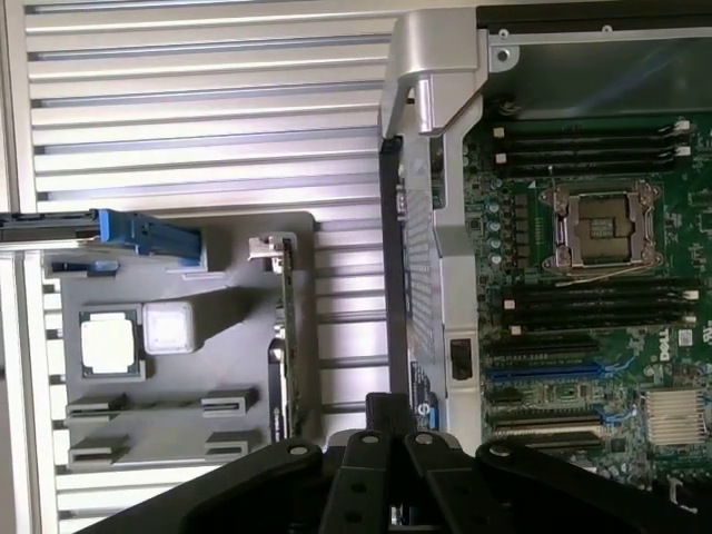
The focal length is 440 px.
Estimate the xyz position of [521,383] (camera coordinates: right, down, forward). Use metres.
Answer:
(0.135, 0.092, 0.360)

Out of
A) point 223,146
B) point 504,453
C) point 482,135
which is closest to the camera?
point 504,453

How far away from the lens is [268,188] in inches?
14.86

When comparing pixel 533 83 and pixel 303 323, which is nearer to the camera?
pixel 533 83

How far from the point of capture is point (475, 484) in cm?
8.9

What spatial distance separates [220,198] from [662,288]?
0.376 metres

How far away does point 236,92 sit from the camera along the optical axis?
0.376 metres

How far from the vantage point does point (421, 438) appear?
0.118 m

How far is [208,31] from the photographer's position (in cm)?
37.4

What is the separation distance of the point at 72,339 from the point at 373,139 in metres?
0.307

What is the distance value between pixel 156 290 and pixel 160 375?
72 millimetres

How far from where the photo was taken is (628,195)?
35.2cm

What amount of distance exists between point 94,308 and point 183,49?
232 millimetres

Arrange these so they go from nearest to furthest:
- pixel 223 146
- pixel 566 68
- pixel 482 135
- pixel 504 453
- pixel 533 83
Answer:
pixel 504 453, pixel 566 68, pixel 533 83, pixel 482 135, pixel 223 146

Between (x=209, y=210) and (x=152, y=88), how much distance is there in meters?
0.117

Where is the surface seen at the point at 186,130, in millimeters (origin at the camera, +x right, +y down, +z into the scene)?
(-147, -121, 377)

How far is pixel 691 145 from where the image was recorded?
0.358 m

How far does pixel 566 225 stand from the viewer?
1.159ft

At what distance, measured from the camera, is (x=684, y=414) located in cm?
35.8

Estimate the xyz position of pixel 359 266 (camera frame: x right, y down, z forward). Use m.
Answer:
(0.003, -0.004, 0.379)

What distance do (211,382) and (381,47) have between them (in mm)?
321

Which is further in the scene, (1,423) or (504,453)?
(1,423)
